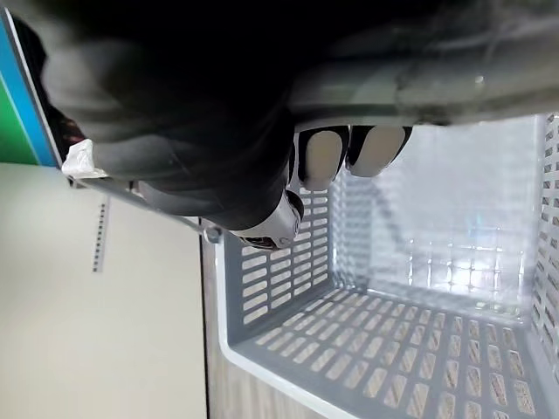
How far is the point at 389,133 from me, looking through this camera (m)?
Depth: 0.084 m.

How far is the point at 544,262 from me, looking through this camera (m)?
Depth: 0.224 m.

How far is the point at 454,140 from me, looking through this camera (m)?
Depth: 0.279 m.

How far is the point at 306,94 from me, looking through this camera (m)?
Depth: 0.062 m.

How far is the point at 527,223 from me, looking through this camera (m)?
Depth: 0.243 m.

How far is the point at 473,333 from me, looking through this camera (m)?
Depth: 0.251 m.

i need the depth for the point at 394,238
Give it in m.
Maybe 0.325 m.

